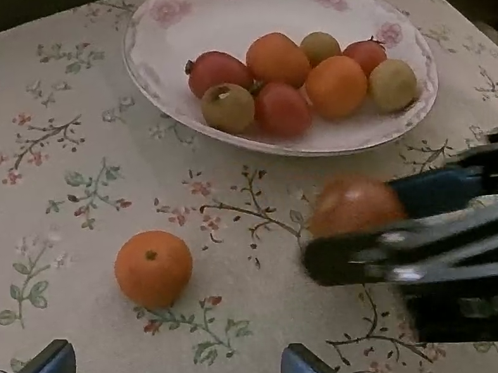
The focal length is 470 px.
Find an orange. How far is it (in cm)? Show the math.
Position in the image: (153, 268)
Edges: (130, 300), (176, 236)
Span in the image = sqrt((176 - 130)^2 + (300 - 236)^2) = 79 px
Physical span: about 3.3 cm
Depth = focal length * physical span / span in the image = 470 * 3.3 / 79 = 19.6 cm
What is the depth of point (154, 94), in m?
0.23
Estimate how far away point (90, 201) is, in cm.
23.6
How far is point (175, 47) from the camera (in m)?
0.28
